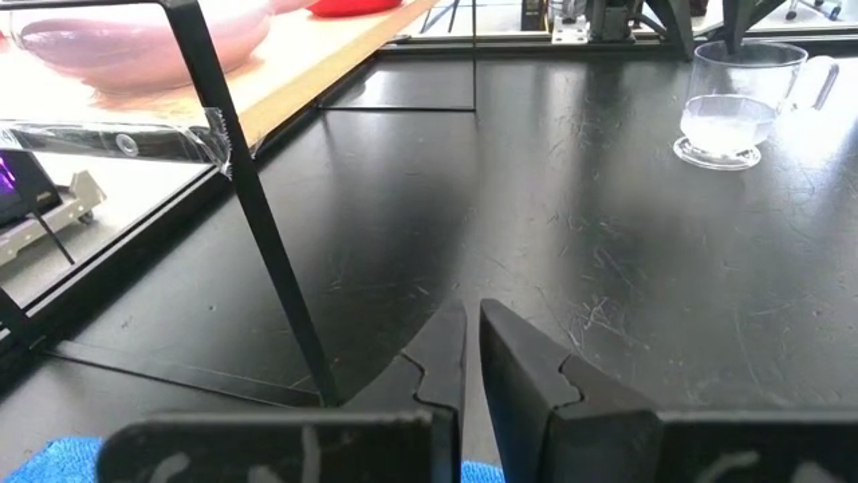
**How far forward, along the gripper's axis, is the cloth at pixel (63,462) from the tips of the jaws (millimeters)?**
43

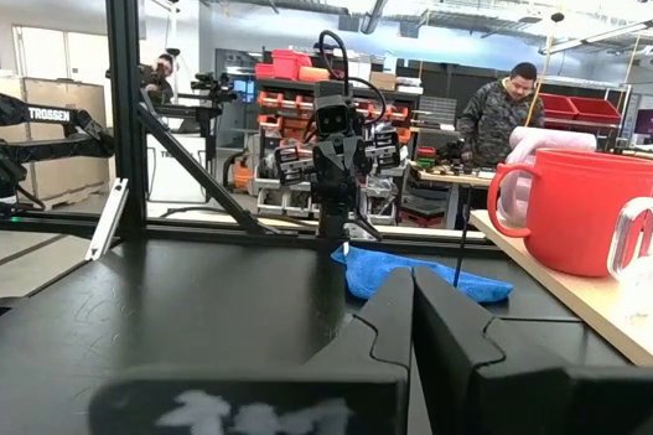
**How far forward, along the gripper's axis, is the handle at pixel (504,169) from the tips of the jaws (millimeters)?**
222

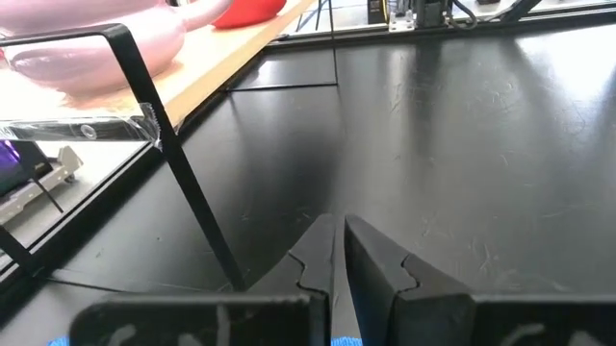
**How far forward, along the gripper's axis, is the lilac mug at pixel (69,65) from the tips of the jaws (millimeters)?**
46

